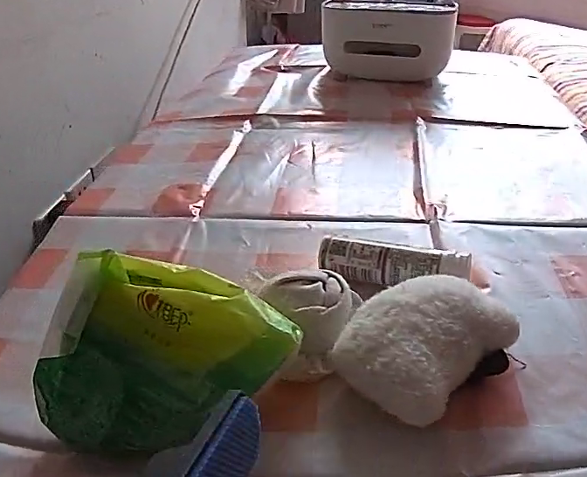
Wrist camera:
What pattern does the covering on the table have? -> A checked pattern
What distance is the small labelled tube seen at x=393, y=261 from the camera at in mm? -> 350 mm
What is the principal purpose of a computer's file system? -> A file system organises how data is stored on and retrieved from a storage device.
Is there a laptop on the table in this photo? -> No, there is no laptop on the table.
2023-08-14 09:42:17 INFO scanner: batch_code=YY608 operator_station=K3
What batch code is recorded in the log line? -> YY608
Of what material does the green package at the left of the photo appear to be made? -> It appears to be made of thin, flexible plastic.
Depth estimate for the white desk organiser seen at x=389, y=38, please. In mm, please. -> 732 mm
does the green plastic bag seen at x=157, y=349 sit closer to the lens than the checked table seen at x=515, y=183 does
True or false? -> true
